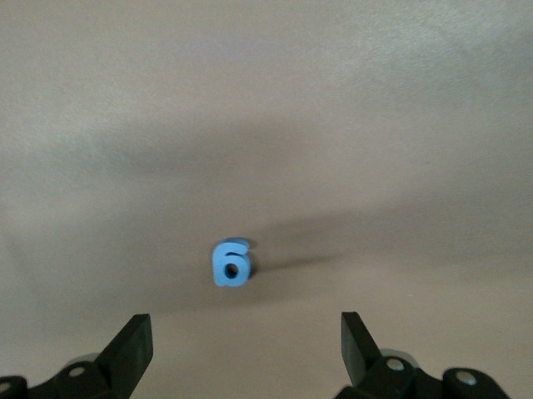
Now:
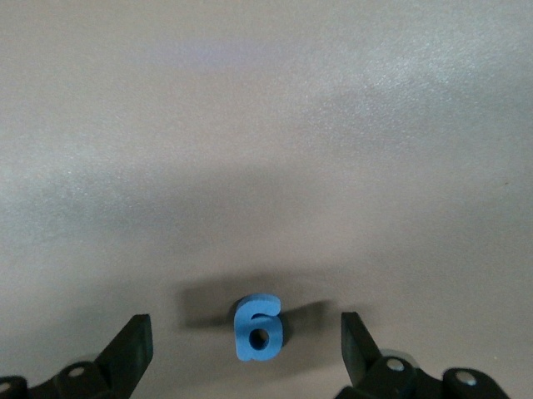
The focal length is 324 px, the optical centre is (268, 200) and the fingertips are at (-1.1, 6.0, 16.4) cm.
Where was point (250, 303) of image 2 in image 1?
[225, 245]
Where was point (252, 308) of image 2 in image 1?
[227, 248]
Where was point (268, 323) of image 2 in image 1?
[238, 260]
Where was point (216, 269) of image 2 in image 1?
[200, 218]
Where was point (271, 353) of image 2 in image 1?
[240, 281]
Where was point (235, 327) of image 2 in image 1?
[213, 262]
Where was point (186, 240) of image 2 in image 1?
[181, 190]
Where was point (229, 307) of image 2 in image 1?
[210, 248]
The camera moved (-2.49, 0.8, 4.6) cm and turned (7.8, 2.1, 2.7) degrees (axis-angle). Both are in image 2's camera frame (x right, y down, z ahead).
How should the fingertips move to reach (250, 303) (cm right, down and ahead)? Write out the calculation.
Same point in image 1: (225, 245)
Lens distortion: small
Without the rotation = (225, 245) rotated by (-7.8, -2.1, -2.7) degrees = (215, 294)
Shift in x = 215 - 250 = -35 px
Pixels from centre = 215 - 268 = -53 px
Depth = (focal length · move right - pixels from centre · move ahead) / shift = (324 · (-2.49) - (-53) · 4.6) / (-35) = (-806.76 - (-243.8)) / (-35) = -562.96 / (-35) = 16.1 cm
Right of the camera = (x - centre x) · depth / focal length = (250 - 268) · 16.1 / 324 = -0.9 cm
Down from the camera = (y - centre y) · depth / focal length = (303 - 200) · 16.1 / 324 = 5.1 cm
Offset = (right, down, depth) - fingertips = (-0.9, 5.1, 16.1) - (-1.1, 6.0, 16.4) = (0.2, -0.9, -0.3) cm
Between the fingers? yes
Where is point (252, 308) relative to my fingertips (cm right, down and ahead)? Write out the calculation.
Same point in image 1: (227, 248)
Lens distortion: small
Without the rotation = (227, 248) rotated by (-7.8, -2.1, -2.7) degrees = (217, 297)
Shift in x = 217 - 252 = -35 px
Pixels from centre = 217 - 268 = -51 px
Depth = (focal length · move right - pixels from centre · move ahead) / shift = (324 · (-2.49) - (-51) · 4.6) / (-35) = (-806.76 - (-234.6)) / (-35) = -572.16 / (-35) = 16.3 cm
Right of the camera = (x - centre x) · depth / focal length = (252 - 268) · 16.3 / 324 = -0.8 cm
Down from the camera = (y - centre y) · depth / focal length = (308 - 200) · 16.3 / 324 = 5.4 cm
Offset = (right, down, depth) - fingertips = (-0.8, 5.4, 16.3) - (-1.1, 6.0, 16.4) = (0.3, -0.6, -0.1) cm
Between the fingers? yes
